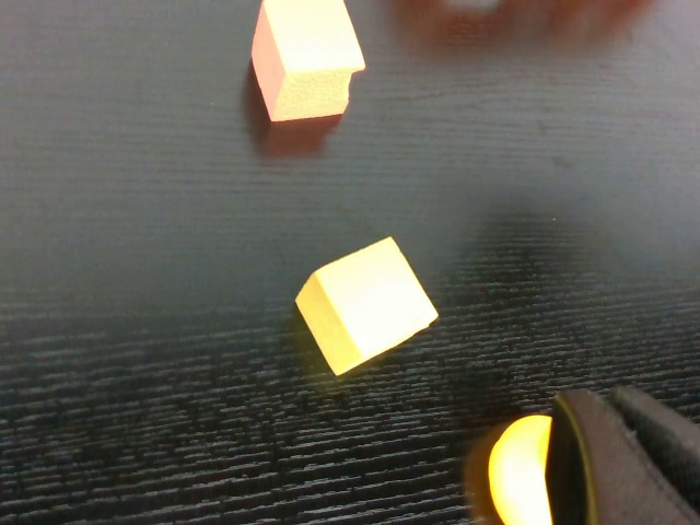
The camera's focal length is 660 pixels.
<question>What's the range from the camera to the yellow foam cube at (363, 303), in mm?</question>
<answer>243 mm</answer>
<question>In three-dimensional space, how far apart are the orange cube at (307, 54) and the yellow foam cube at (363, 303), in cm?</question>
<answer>11.3 cm</answer>
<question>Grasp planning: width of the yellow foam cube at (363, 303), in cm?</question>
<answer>4.8 cm</answer>
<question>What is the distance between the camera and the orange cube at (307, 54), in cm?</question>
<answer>28.0 cm</answer>
